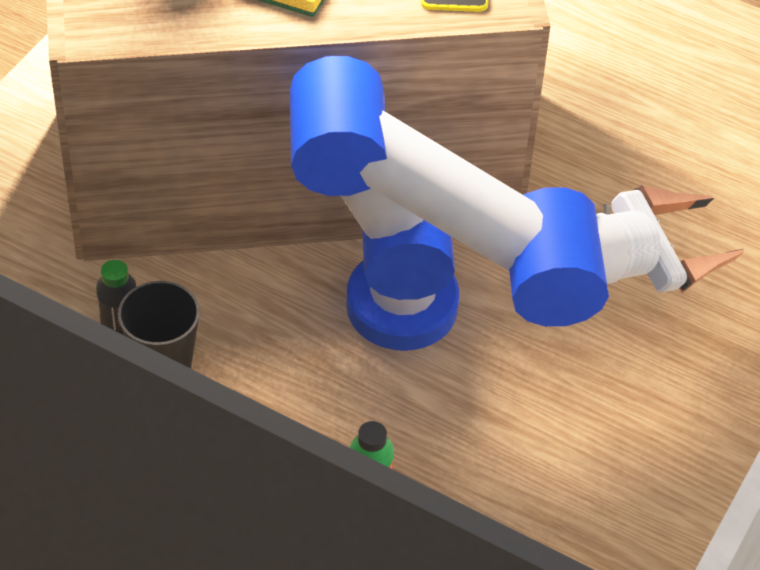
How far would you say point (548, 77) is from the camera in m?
2.489

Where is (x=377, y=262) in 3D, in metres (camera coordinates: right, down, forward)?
(-0.003, -0.025, 2.092)

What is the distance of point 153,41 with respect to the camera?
6.697 ft

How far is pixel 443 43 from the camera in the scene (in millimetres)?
2070

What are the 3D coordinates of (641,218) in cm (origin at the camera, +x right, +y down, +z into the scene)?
(27.8, -7.0, 204.7)

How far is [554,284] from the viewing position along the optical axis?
1.952 m

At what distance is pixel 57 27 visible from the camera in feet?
6.723

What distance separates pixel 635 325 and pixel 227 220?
491 mm

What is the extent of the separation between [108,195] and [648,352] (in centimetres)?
64.4

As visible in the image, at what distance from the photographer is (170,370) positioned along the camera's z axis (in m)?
1.599

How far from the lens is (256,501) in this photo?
1.660 meters

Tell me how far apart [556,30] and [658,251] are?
0.585 metres

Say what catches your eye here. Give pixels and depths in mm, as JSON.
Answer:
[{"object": "cup", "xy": [161, 319], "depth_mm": 2166}]

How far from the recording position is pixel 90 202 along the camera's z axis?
2.193 meters

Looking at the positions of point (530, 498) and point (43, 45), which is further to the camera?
point (43, 45)

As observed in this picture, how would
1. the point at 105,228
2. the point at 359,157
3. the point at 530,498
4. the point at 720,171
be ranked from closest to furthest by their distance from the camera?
the point at 359,157 → the point at 530,498 → the point at 105,228 → the point at 720,171

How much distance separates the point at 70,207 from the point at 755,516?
3.342 ft

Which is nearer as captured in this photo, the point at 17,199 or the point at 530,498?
the point at 530,498
